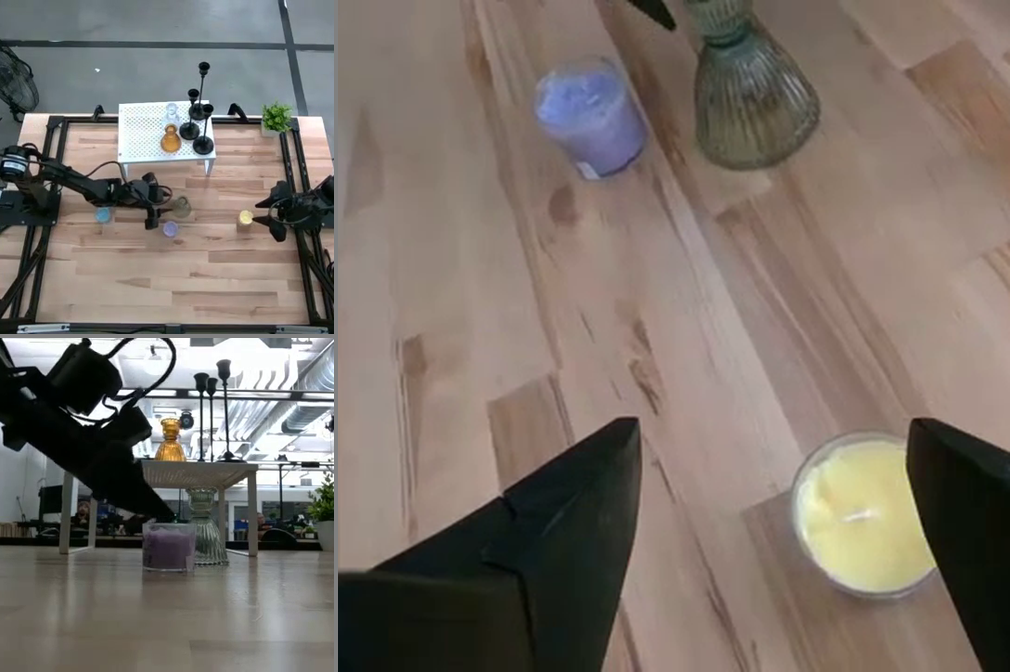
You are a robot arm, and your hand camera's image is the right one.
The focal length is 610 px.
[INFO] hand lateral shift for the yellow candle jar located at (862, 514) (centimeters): right 3.2
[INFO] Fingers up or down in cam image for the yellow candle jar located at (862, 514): down
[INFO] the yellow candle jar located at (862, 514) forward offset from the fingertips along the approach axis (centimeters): 6.6
